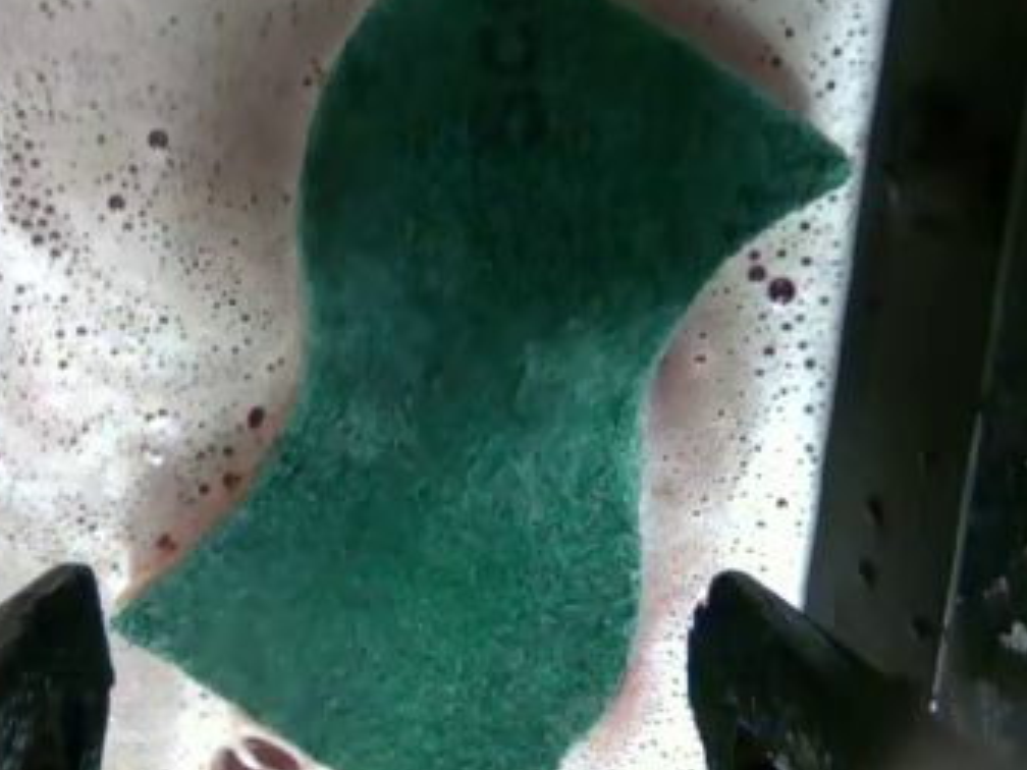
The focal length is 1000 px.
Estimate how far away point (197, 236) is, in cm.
15.5
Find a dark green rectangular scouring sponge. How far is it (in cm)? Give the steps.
Position in the image: (484, 423)
Edges: (308, 754), (640, 12)
Span in the image = sqrt((640 - 308)^2 + (754 - 12)^2) = 813 px
Actual span: about 11.1 cm
Distance = focal length * actual span / span in the image = 1000 * 11.1 / 813 = 13.7 cm
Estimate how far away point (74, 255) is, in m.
0.155
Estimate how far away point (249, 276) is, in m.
0.156
